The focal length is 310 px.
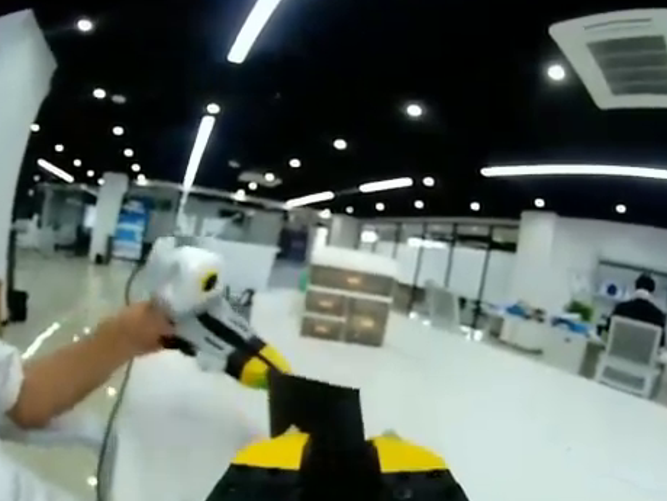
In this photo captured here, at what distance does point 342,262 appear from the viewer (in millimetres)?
804

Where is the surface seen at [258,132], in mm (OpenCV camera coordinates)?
(-1168, -1873, 4510)

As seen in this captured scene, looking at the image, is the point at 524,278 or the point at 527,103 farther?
the point at 524,278

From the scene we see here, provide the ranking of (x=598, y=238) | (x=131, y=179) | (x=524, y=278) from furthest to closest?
(x=131, y=179), (x=524, y=278), (x=598, y=238)

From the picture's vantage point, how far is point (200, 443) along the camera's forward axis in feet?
0.909

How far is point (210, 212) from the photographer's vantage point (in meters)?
5.896

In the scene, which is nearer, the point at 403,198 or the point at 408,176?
the point at 408,176

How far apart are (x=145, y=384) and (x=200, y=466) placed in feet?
0.689

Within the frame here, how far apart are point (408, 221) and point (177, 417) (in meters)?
5.742

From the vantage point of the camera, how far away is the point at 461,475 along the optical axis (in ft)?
0.892

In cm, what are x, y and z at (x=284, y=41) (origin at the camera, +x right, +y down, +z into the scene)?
(-44.7, -191.1, 229.5)

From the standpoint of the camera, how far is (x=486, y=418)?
1.406ft

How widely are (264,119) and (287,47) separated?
1746mm

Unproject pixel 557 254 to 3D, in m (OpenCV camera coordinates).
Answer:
(3.818, -0.066, 4.268)

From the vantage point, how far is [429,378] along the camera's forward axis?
618 millimetres

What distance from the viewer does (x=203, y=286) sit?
29.3 cm

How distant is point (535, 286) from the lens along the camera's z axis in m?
4.469

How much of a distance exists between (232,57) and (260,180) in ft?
11.810

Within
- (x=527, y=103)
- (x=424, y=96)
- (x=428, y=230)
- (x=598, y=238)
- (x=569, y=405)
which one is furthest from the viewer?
(x=428, y=230)

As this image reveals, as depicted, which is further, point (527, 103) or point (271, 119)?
point (271, 119)

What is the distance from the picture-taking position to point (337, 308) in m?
0.791

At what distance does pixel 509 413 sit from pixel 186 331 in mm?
560

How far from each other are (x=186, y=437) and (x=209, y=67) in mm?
3484
